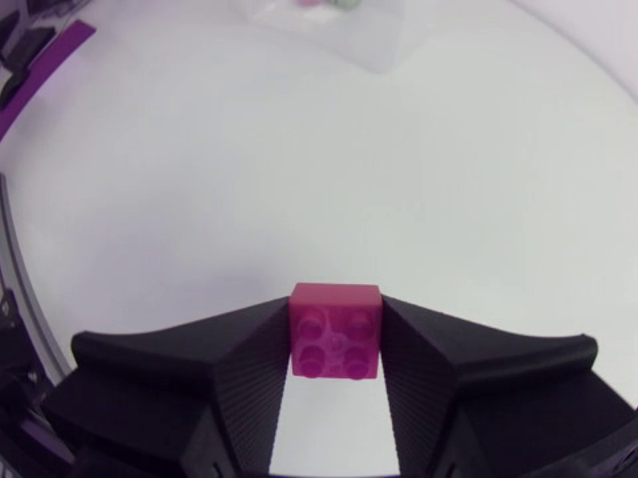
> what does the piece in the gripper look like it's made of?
It looks like it's made of plastic.
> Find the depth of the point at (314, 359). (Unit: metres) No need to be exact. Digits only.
0.10
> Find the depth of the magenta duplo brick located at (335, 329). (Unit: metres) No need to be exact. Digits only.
0.10
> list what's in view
gripper fingers, toy brick, white tabletop, clear container, purple and black parts at the left edge
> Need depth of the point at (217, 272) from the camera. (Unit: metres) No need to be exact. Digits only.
0.24
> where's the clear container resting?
on the white surface
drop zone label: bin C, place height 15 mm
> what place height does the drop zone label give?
15 mm
